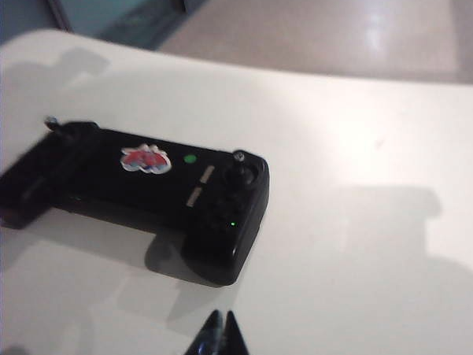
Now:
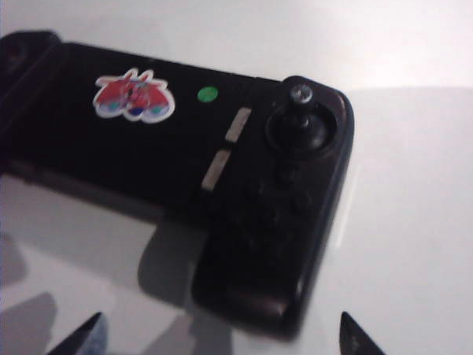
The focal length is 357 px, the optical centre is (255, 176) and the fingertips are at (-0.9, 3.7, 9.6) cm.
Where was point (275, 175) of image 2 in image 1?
[225, 196]
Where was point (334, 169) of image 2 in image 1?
[256, 194]
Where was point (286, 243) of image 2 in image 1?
[230, 226]
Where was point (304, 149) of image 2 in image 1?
[241, 184]
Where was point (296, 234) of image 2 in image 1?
[235, 222]
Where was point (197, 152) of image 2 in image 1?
[184, 188]
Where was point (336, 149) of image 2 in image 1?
[258, 184]
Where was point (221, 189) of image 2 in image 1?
[197, 205]
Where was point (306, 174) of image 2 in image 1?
[241, 195]
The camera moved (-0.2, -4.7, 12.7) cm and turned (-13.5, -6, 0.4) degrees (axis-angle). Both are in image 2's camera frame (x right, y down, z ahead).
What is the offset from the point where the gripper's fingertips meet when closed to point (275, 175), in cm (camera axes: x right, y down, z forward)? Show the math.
Match in image 1: (225, 196)
Lens distortion: small
Corrected for the turn = (225, 196) rotated by (13.5, 6, -0.4) degrees = (262, 111)
Shift in y = 111 - 175 = -64 px
Pixels from centre = 111 - 176 = -65 px
Depth = (focal length × move down - pixels from centre × move ahead) / shift = (357 × (-4.7) - (-65) × 12.7) / (-64) = (-1677.9 - (-825.5)) / (-64) = -852.4 / (-64) = 13.3 cm
Right of the camera = (x - centre x) × depth / focal length = (275 - 255) × 13.3 / 357 = 0.7 cm
Down from the camera = (y - centre y) × depth / focal length = (175 - 176) × 13.3 / 357 = 0.0 cm
From the fingertips = (right, down, depth) - fingertips = (0.7, 0.0, 13.3) - (-0.9, 3.7, 9.6) = (1.6, -3.7, 3.7) cm
Is that point where the fingertips would close? no
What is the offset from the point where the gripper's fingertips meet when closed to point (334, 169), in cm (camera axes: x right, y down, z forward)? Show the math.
Match in image 1: (256, 194)
Lens distortion: small
Corrected for the turn = (256, 194) rotated by (13.5, 6, -0.4) degrees = (294, 109)
Shift in y = 109 - 169 = -60 px
Pixels from centre = 109 - 176 = -67 px
Depth = (focal length × move down - pixels from centre × move ahead) / shift = (357 × (-4.7) - (-67) × 12.7) / (-60) = (-1677.9 - (-850.9)) / (-60) = -827 / (-60) = 13.8 cm
Right of the camera = (x - centre x) × depth / focal length = (334 - 255) × 13.8 / 357 = 3.1 cm
Down from the camera = (y - centre y) × depth / focal length = (169 - 176) × 13.8 / 357 = -0.3 cm
From the fingertips = (right, down, depth) - fingertips = (3.1, -0.3, 13.8) - (-0.9, 3.7, 9.6) = (4.0, -4.0, 4.2) cm
Is that point where the fingertips would close? no
